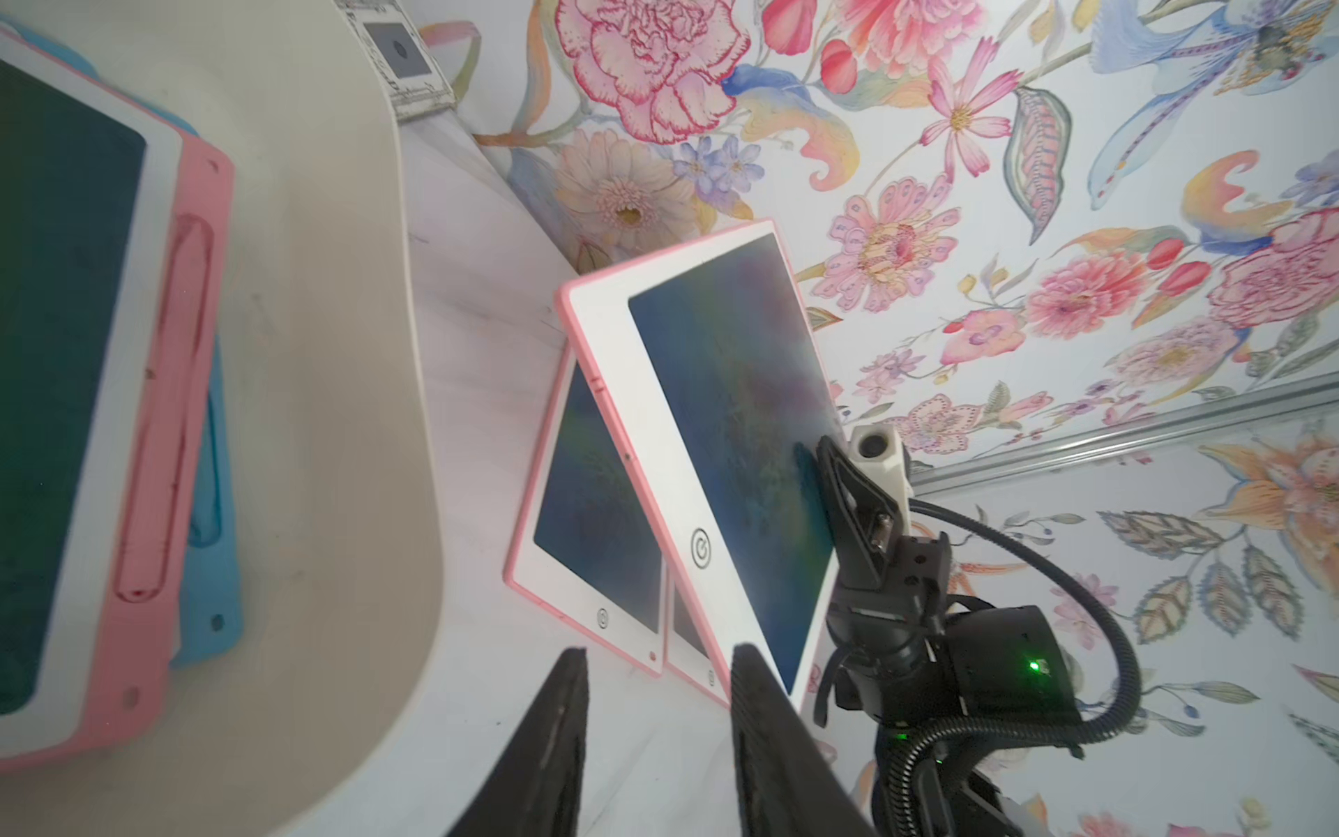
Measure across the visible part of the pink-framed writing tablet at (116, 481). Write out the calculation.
Physical size ≈ 18.5 cm
Edges: (116, 93), (116, 742)
Size in pixels = 742 - 93 = 649 px
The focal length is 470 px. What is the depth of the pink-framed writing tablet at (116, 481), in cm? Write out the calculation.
Depth = focal length * physical size / size in pixels = 470 * 18.5 / 649 = 13.4 cm
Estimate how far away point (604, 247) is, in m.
0.487
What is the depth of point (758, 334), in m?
0.249
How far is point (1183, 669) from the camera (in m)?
0.584
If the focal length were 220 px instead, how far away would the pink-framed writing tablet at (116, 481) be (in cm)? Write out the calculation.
Depth = focal length * physical size / size in pixels = 220 * 18.5 / 649 = 6.3 cm
